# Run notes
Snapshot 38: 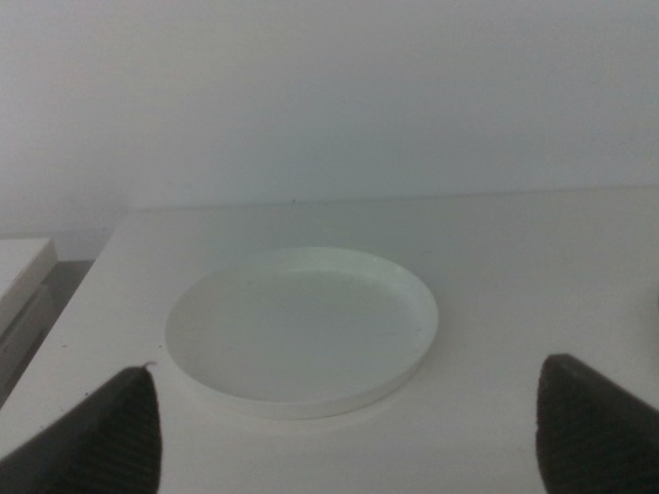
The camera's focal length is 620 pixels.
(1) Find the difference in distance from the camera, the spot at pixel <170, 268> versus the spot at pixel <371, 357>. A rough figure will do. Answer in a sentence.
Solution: The spot at pixel <170, 268> is 12 centimetres farther back.
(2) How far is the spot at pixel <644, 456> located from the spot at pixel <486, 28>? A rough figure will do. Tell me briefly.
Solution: About 53 centimetres apart.
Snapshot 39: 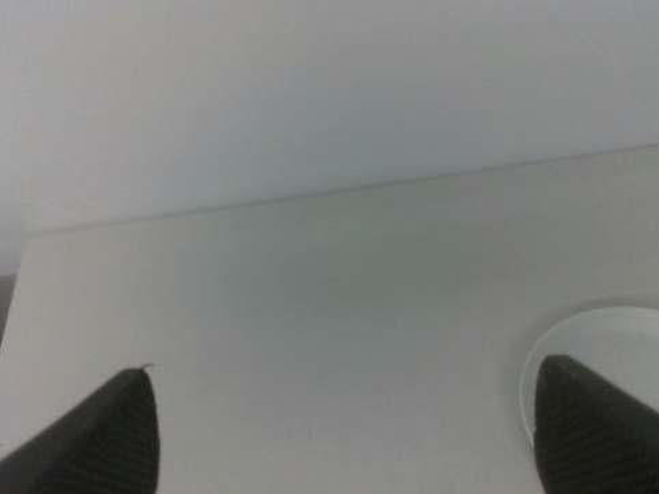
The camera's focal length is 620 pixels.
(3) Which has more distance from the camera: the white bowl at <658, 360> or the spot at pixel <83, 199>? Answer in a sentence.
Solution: It's the spot at pixel <83, 199>.
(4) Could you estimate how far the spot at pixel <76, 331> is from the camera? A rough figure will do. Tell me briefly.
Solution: Close to 54 centimetres.
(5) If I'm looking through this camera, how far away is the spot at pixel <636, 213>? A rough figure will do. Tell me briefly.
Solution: Looks like 59 centimetres.
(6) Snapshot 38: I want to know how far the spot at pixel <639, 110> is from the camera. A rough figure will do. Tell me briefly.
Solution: Roughly 59 centimetres from the viewpoint.
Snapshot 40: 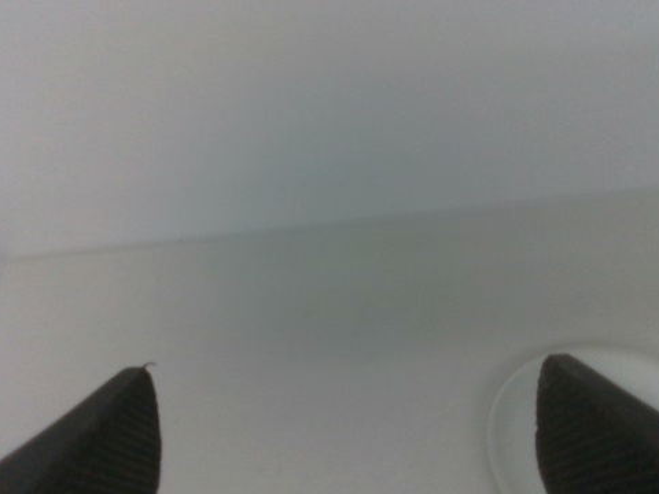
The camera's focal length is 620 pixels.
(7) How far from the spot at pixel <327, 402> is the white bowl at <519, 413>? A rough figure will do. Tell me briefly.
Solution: 15 centimetres
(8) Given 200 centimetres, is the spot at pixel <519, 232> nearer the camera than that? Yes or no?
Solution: yes
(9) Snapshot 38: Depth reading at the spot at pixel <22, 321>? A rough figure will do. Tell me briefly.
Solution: Approximately 53 centimetres.
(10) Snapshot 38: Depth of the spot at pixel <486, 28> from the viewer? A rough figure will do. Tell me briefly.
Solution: 55 centimetres, roughly.
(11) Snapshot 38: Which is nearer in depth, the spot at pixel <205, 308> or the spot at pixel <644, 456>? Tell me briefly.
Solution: Looks like the spot at pixel <644, 456>.
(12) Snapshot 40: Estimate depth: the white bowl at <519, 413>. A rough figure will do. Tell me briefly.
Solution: Maybe 49 centimetres.
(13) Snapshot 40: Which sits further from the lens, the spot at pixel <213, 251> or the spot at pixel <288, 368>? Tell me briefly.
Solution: The spot at pixel <213, 251>, by depth.
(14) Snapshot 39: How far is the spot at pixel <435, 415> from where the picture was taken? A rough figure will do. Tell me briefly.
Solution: 46 centimetres or so.
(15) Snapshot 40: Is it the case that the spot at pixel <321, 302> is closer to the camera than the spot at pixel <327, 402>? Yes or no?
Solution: no
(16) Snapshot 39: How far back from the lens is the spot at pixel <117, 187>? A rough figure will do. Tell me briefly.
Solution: Roughly 60 centimetres.
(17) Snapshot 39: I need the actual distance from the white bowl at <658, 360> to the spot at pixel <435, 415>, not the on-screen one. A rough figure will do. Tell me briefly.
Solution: Roughly 18 centimetres.
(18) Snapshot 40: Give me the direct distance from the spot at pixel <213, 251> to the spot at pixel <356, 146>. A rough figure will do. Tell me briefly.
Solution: Approximately 18 centimetres.
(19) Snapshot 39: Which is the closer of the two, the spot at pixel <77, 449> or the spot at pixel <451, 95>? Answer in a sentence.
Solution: That would be the spot at pixel <77, 449>.
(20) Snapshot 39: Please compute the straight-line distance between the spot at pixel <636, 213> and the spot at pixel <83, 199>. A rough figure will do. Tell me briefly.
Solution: roughly 53 centimetres
